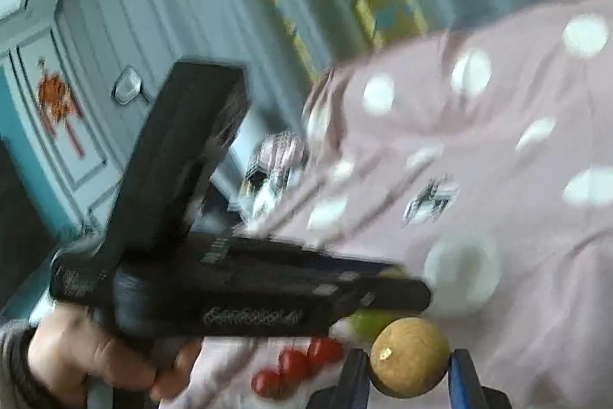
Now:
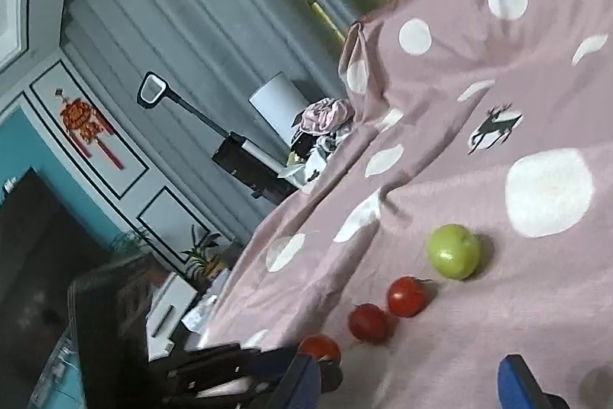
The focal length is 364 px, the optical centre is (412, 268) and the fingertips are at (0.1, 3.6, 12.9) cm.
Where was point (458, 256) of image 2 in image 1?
[372, 320]
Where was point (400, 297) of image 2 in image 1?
[320, 346]
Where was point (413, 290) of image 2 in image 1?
[332, 342]
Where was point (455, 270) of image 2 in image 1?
[368, 332]
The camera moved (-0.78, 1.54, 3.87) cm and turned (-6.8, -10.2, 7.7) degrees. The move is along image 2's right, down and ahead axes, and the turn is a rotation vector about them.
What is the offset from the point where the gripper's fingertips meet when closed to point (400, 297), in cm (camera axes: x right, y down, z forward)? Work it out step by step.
Same point in image 1: (320, 346)
Lens distortion: too large to triangulate
Estimated depth ≈ 24.9 cm
Right of the camera = (x - centre x) · depth / focal length = (400 - 412) · 24.9 / 364 = -0.8 cm
Down from the camera = (y - centre y) · depth / focal length = (297 - 268) · 24.9 / 364 = 2.0 cm
Offset = (right, down, depth) - fingertips = (-0.8, 2.0, 24.9) - (0.1, 3.6, 12.9) = (-0.9, -1.6, 12.0) cm
Between the fingers? no
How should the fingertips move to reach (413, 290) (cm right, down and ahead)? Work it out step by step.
Same point in image 1: (332, 342)
Lens distortion: too large to triangulate
Estimated depth ≈ 24.9 cm
Right of the camera = (x - centre x) · depth / focal length = (413 - 412) · 24.9 / 364 = 0.1 cm
Down from the camera = (y - centre y) · depth / focal length = (290 - 268) · 24.9 / 364 = 1.5 cm
Offset = (right, down, depth) - fingertips = (0.1, 1.5, 24.9) - (0.1, 3.6, 12.9) = (0.0, -2.1, 12.0) cm
Between the fingers? no
